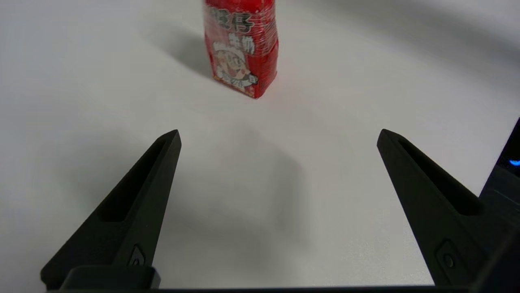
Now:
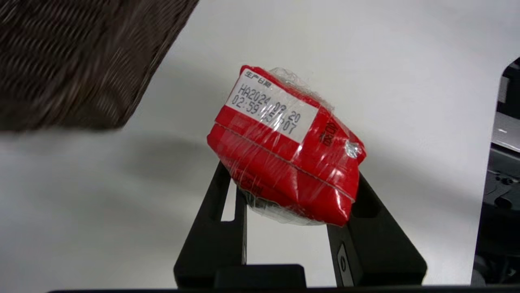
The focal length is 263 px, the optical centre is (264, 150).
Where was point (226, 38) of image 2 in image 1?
out of view
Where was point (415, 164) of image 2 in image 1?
[479, 17]
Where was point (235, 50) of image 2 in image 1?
out of view
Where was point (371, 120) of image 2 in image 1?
out of view
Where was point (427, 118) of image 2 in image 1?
out of view
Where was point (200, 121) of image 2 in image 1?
out of view
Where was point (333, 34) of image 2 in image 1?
out of view
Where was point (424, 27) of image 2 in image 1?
out of view
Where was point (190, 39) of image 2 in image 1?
out of view
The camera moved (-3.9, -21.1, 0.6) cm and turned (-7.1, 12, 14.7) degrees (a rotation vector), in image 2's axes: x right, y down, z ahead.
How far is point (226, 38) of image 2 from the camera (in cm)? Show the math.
Same point in image 1: out of view, so can't triangulate
Depth ≈ 28.0 cm
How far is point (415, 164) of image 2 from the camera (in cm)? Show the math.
Same point in image 1: (479, 17)
Lens distortion: small
Without the rotation = (479, 17) rotated by (7.1, -12, -14.7) degrees = (372, -49)
Parallax in y = -49 - 164 = -213 px
Pixels from centre = -49 - 150 = -199 px
Depth = (focal length · move down - pixels from centre · move ahead) / parallax = (263 · (-21.1) - (-199) · 0.6) / (-213) = (-5549.3 - (-119.4)) / (-213) = -5429.9 / (-213) = 25.5 cm
